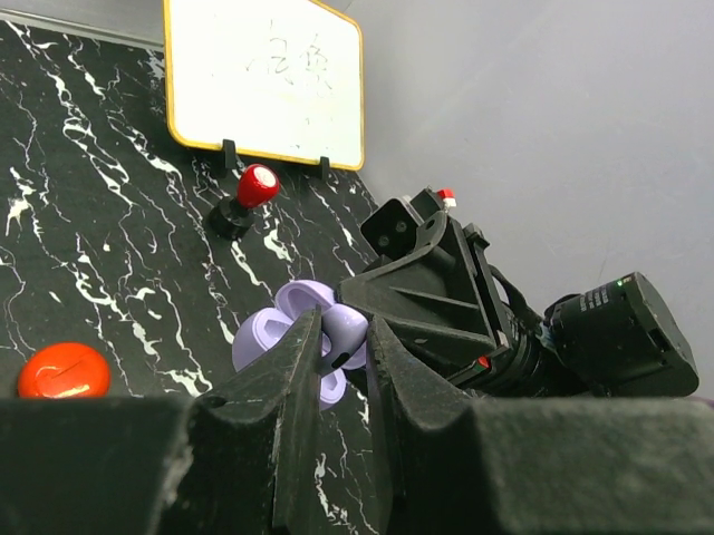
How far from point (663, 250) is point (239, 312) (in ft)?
1.618

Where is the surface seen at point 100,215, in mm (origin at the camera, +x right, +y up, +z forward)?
(-208, 46, 363)

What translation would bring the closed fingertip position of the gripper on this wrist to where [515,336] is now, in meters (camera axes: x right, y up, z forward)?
(0.100, -0.020, 0.108)

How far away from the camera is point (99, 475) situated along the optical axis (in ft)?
0.100

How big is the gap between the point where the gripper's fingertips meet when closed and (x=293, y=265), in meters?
0.339

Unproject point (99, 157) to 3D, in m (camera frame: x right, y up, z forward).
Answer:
(-0.226, 0.103, 0.394)

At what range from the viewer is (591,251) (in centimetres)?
55.8

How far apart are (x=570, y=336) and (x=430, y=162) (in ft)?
1.473

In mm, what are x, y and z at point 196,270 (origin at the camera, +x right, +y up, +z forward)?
(-138, 0, 397)

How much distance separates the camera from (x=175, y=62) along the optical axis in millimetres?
424

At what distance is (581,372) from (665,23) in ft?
1.468

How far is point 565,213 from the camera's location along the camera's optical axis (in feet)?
1.860

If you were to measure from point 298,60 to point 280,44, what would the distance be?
0.031m

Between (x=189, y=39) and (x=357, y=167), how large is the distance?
27.6 centimetres

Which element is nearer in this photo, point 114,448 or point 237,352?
point 114,448

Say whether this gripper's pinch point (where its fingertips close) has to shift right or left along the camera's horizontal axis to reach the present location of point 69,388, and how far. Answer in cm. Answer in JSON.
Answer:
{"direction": "left", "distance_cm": 16.9}

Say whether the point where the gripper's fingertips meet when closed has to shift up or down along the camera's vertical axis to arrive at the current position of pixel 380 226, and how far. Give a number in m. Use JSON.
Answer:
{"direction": "up", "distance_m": 0.051}

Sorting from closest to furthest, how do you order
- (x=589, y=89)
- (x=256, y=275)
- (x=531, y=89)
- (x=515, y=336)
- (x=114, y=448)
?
(x=114, y=448), (x=515, y=336), (x=256, y=275), (x=589, y=89), (x=531, y=89)

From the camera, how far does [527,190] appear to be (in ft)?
1.927

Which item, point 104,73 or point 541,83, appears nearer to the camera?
point 104,73

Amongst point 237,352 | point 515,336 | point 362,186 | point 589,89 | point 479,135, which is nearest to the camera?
point 237,352

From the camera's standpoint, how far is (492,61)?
58.3cm

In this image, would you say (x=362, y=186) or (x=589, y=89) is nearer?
(x=589, y=89)

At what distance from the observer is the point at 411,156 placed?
67.5 cm

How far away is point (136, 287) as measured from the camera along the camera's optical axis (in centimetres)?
35.1

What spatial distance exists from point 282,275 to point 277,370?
0.373 m

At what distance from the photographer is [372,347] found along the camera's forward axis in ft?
0.368
